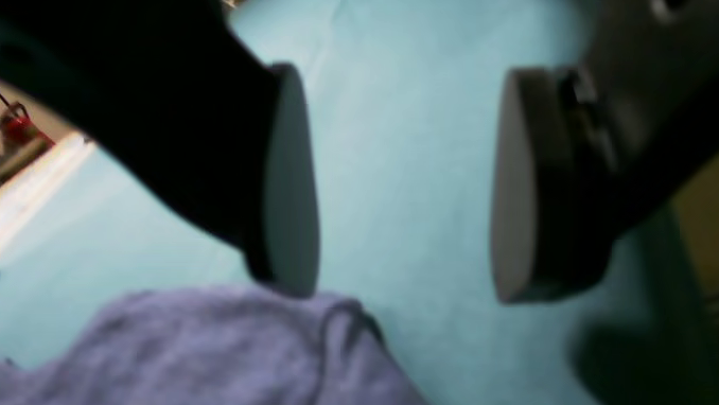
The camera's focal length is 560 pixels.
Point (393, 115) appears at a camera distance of 26 centimeters.
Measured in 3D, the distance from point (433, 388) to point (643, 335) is 5 centimeters.
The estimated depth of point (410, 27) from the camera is 34 centimeters.
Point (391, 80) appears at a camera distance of 29 centimeters.
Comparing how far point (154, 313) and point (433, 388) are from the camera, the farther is point (154, 313).
